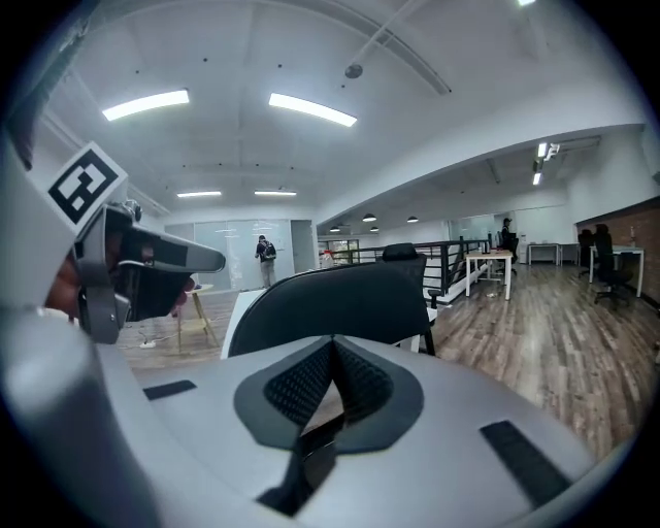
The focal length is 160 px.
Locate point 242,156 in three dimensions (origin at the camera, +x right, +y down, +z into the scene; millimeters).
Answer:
(-2390, -2755, 3417)

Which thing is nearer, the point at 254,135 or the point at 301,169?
the point at 254,135

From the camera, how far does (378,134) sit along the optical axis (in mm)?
2840

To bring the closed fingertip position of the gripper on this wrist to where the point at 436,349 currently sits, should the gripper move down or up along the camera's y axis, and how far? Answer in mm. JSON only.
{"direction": "down", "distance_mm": 818}

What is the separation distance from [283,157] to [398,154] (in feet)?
9.961

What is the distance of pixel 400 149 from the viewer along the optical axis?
8.391ft

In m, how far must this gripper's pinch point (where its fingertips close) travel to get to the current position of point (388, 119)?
3.768

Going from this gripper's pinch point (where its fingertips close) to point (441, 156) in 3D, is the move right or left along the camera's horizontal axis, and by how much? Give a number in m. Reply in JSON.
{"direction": "right", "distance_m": 1.778}

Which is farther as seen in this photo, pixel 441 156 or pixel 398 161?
pixel 398 161

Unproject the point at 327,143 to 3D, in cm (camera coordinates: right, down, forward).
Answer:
(-11.0, -288.2, 340.0)

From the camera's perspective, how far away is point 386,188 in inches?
121.87

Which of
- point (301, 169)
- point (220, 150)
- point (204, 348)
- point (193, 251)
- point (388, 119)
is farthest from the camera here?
point (301, 169)

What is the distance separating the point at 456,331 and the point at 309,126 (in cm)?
436.3

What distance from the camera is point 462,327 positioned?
1428 mm

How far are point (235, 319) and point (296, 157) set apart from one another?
459.9 cm

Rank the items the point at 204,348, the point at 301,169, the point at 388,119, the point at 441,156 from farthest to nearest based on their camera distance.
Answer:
1. the point at 301,169
2. the point at 388,119
3. the point at 441,156
4. the point at 204,348

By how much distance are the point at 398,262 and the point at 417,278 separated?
0.269 meters

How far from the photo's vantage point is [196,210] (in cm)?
414.9

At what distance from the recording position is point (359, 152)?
11.449 ft

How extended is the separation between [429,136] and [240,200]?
18.465ft

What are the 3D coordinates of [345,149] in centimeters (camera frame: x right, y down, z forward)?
(37.0, -286.4, 357.8)

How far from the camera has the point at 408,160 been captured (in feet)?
8.138

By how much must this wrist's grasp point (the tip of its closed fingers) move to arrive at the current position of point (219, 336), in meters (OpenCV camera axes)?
(-1.537, 1.019, 1.628)

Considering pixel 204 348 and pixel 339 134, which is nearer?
pixel 204 348

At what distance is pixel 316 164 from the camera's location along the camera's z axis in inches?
170.11

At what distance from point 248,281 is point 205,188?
3.549 metres

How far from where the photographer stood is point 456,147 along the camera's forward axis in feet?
5.545
